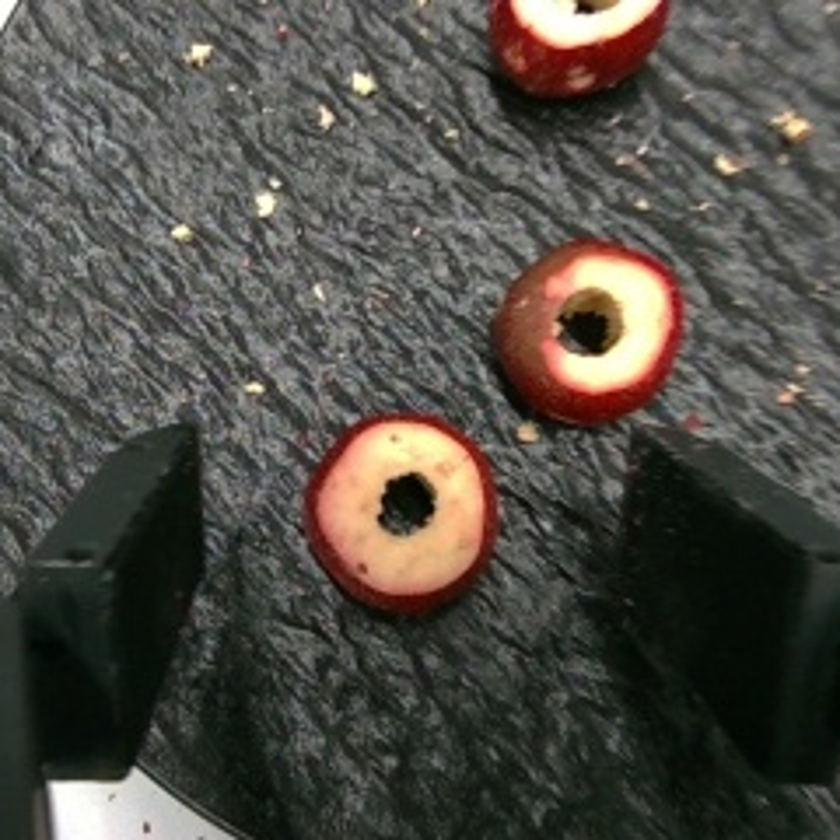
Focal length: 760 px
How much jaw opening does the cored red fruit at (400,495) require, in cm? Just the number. 2.9
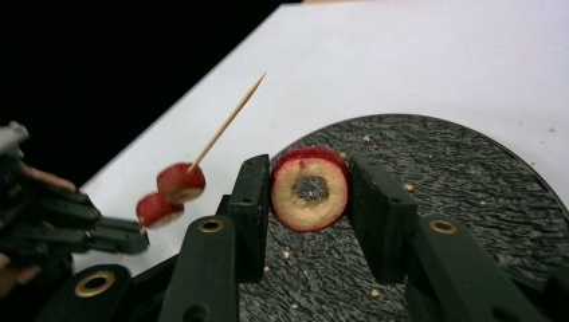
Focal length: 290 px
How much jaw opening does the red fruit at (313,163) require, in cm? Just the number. 2.3
